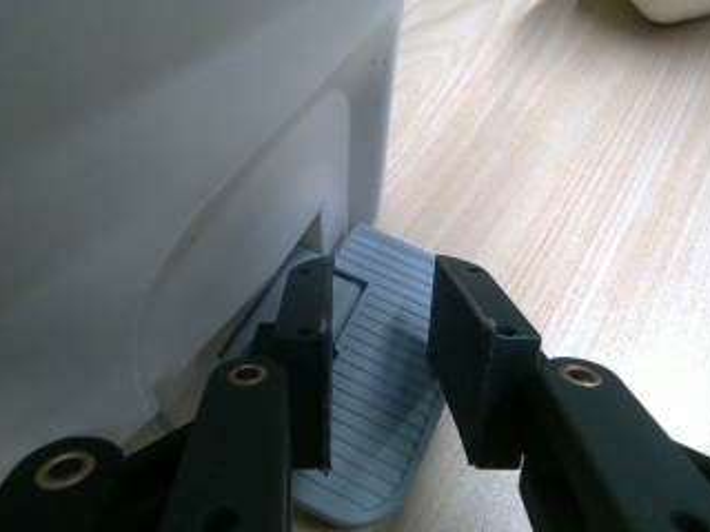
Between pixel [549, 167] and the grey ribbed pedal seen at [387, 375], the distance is 106 mm.
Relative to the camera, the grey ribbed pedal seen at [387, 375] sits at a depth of 96 mm.
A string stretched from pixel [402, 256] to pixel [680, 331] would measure 77 mm.
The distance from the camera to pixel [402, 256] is 115 mm.
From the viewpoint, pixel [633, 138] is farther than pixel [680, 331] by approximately 46 mm.
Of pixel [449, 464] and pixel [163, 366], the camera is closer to pixel [163, 366].
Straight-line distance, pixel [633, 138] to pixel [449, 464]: 137 mm.
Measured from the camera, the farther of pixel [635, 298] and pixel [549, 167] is pixel [549, 167].
